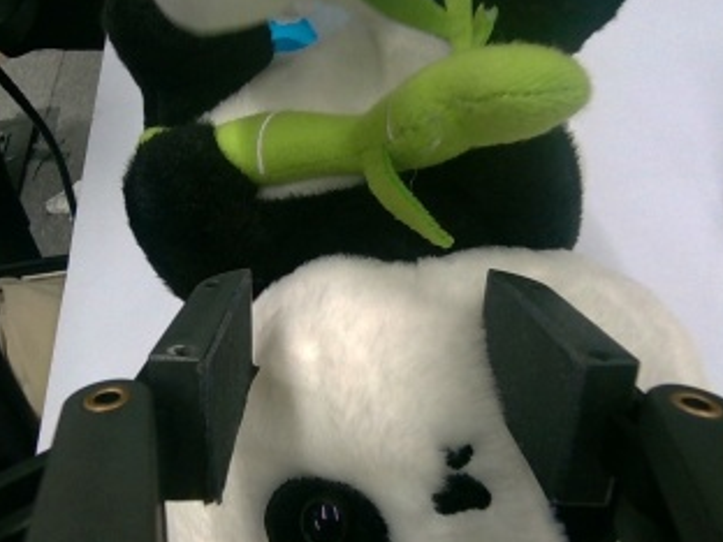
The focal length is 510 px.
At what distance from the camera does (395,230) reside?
128 mm

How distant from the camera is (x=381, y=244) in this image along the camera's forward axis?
0.129 metres

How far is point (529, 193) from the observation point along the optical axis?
129mm

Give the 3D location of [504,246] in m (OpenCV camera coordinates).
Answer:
(0.036, -0.006, 0.132)

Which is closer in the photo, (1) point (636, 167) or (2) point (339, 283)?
(2) point (339, 283)

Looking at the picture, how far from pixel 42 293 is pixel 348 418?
33.9 cm

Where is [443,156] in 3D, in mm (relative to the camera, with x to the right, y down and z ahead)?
(16, -23, 103)

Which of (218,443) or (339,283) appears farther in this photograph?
(339,283)

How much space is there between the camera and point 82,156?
1225 millimetres

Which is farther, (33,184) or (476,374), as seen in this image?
(33,184)

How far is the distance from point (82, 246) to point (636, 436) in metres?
0.250

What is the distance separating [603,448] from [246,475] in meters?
0.058

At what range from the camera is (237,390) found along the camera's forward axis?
8.3 cm

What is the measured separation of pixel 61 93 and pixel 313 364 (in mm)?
1623

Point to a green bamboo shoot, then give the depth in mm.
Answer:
[406, 121], 101 mm

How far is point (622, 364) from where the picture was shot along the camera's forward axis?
68 mm

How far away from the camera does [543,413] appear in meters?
0.076

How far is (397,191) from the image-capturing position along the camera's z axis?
0.371 ft
